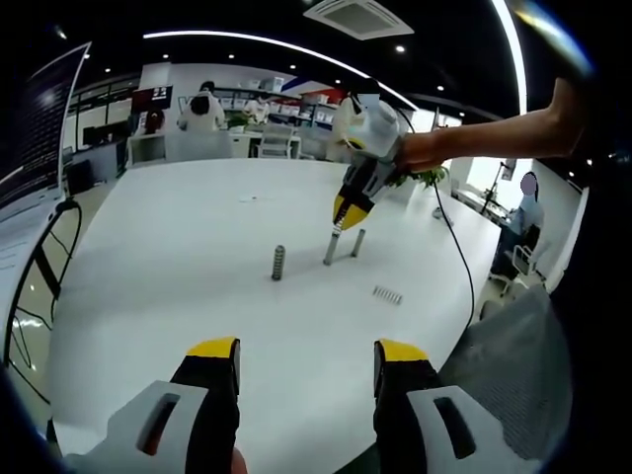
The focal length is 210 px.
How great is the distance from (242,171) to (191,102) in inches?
74.28

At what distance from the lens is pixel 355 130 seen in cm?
24.5

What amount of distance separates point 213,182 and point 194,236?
369 millimetres

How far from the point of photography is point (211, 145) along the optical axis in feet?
3.541

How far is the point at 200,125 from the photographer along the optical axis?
71.85 inches

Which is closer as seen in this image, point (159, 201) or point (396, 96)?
point (159, 201)

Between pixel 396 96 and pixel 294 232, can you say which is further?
pixel 396 96

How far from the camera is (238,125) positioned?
119.74 inches

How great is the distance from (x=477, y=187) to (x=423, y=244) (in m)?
5.176

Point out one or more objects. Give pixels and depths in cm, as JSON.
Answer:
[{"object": "tilted metal pin", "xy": [330, 249], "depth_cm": 36.1}, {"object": "loose spring", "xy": [387, 294], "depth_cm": 33.7}]

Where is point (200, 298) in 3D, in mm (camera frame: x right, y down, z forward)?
(-152, 73, 254)

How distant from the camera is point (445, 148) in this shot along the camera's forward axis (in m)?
0.245

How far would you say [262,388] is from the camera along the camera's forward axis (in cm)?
17.5

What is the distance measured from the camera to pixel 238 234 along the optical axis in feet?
1.336

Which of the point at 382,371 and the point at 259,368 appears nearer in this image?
the point at 382,371

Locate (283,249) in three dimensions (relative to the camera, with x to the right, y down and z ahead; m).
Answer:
(-0.038, 0.005, 0.293)

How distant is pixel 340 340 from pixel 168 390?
0.228 meters

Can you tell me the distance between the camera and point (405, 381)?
0.065m
